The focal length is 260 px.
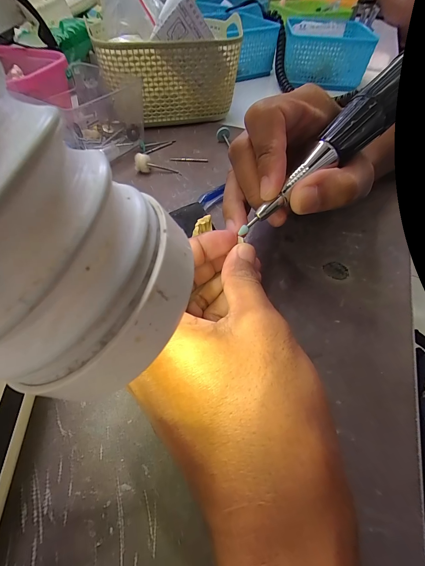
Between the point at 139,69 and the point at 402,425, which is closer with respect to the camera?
the point at 402,425

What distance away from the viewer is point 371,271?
0.202m

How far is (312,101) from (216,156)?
16.1cm

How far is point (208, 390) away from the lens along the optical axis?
0.272ft

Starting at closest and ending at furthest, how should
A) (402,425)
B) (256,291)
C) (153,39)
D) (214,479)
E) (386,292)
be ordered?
(214,479) < (256,291) < (402,425) < (386,292) < (153,39)

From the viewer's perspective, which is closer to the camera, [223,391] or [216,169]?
[223,391]

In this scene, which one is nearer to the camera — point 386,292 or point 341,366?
point 341,366

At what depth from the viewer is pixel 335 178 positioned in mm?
133

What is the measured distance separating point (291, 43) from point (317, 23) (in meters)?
0.081

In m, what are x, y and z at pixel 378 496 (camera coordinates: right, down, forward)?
(0.077, 0.099, 0.121)

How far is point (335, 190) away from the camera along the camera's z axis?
13.5 centimetres

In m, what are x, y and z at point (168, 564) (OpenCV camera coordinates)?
(-0.018, 0.114, 0.104)

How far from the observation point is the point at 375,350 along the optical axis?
0.162 metres

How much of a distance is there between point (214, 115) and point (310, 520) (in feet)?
1.272

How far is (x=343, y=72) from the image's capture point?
1.345ft

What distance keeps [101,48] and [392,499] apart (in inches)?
16.29

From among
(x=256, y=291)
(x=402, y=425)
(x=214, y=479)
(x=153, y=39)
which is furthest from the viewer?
(x=153, y=39)

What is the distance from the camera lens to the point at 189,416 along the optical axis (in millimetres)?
81

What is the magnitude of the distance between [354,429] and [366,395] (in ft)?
0.068

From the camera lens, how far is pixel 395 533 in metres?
0.113

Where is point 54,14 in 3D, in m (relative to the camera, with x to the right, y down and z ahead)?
(-0.238, -0.405, 0.382)

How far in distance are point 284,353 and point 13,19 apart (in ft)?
1.961

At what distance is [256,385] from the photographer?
0.271 feet
